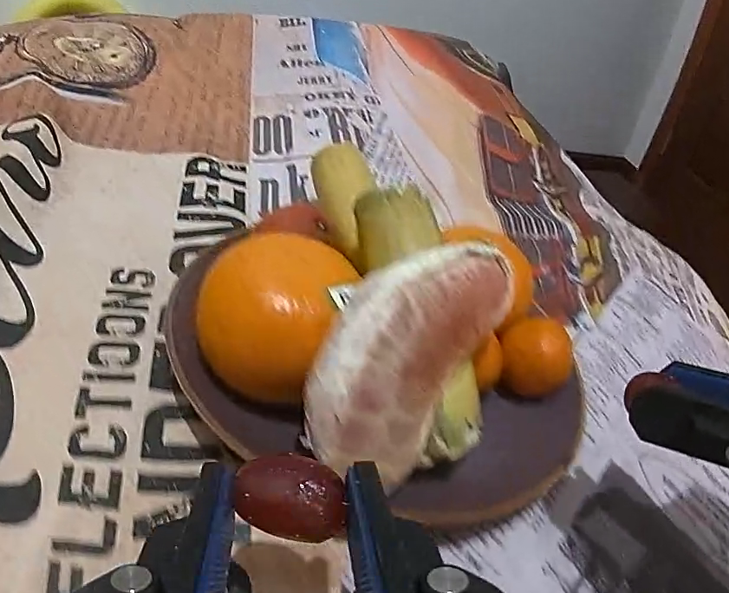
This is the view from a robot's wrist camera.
* **lens-to-pixel (x=586, y=186) distance (millimetres):** 479
* **depth reading for pixel (x=652, y=228) (millimetres):** 1846
* **pixel (x=294, y=163) distance to camera (millimetres):** 364
